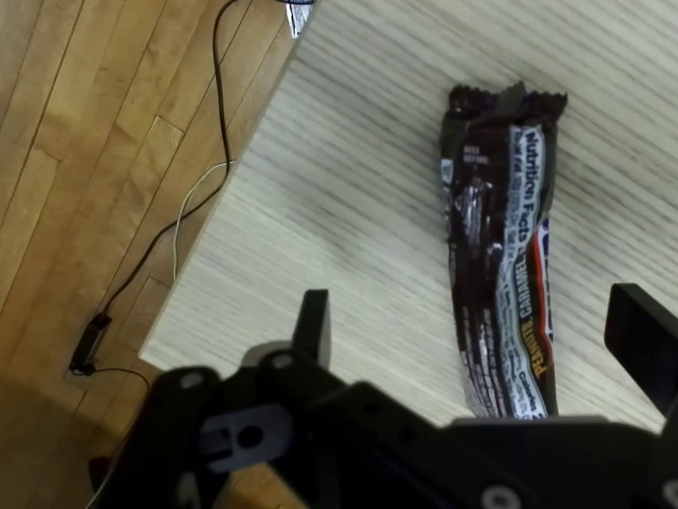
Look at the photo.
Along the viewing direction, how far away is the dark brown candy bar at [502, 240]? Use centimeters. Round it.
15 centimeters
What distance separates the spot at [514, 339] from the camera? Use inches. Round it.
6 inches
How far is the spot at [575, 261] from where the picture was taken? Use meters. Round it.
0.17 meters
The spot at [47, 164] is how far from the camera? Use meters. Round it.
1.01 meters
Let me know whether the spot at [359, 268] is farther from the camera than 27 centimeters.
no
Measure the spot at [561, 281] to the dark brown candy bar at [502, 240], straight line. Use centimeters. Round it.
5 centimeters
